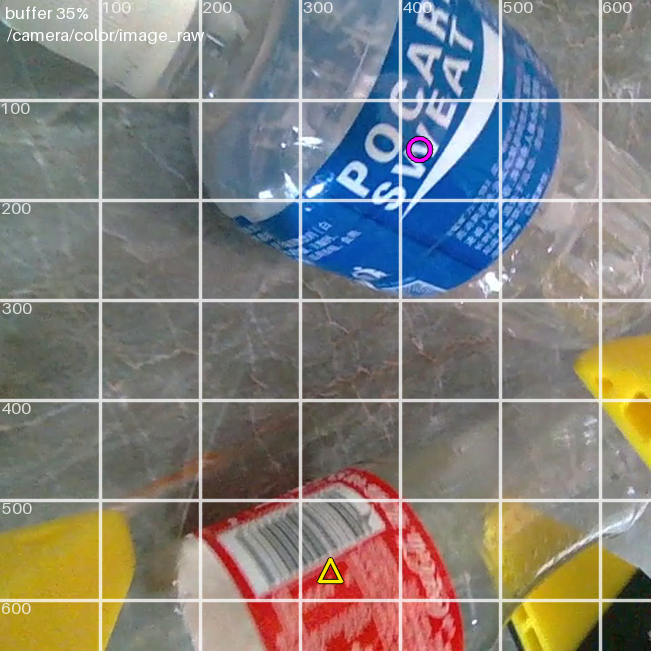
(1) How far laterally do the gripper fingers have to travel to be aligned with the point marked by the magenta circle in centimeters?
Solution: Right 0.4 cm
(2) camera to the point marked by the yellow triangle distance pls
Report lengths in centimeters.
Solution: 10.9 cm
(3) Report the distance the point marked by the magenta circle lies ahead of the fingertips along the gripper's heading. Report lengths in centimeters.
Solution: 2.3 cm
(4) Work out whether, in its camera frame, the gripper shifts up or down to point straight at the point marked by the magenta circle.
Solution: Up
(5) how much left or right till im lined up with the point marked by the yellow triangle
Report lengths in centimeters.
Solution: Left 1.2 cm
